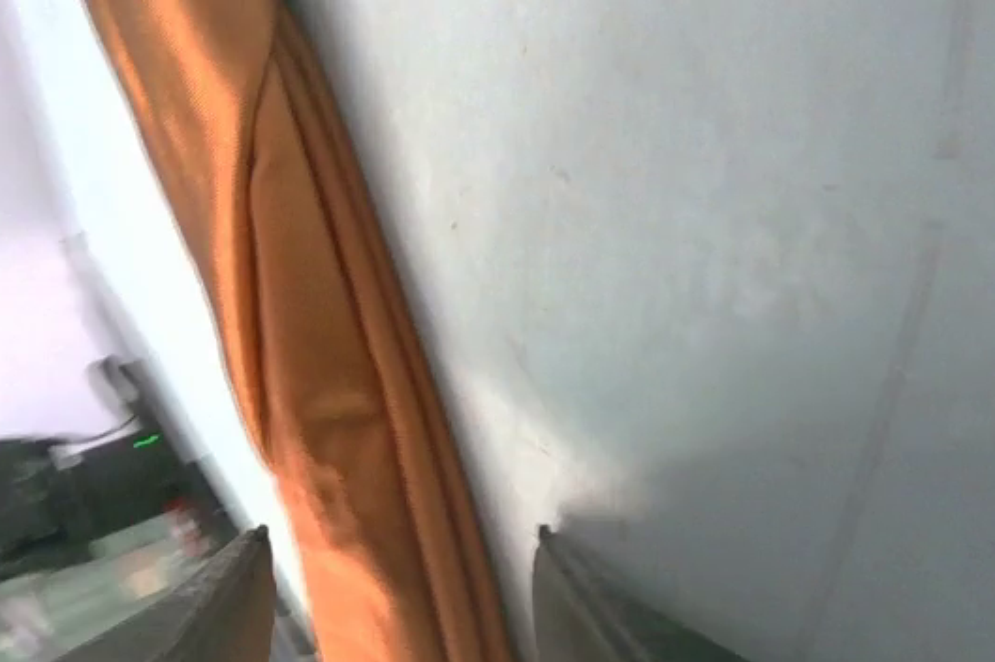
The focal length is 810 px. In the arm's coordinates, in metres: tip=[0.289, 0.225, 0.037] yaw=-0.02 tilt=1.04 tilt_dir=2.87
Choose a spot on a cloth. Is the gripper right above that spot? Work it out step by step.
Cloth: at (219, 70)
Where the gripper would land: (507, 498)
Error right in the picture ≈ -0.064 m
Error up in the picture ≈ 0.068 m
Picture right, in the arm's axes = (cos(yaw), sin(yaw)) = (cos(-0.02), sin(-0.02)) = (1.000, -0.020)
Picture up, in the arm's axes = (-sin(yaw), cos(yaw)) = (0.020, 1.000)
Move = error right * picture right + error up * picture up = -0.064 * (1.000, -0.020) + 0.068 * (0.020, 1.000) = (-0.063, 0.069) m
New position = tip + move = (0.289, 0.225) + (-0.063, 0.069) = (0.226, 0.294) m
Length of the move = sqrt((-0.063)^2 + 0.069^2) = 0.093 m
Lined up (within 0.02 m)? 0.093 >= 0.02, so no
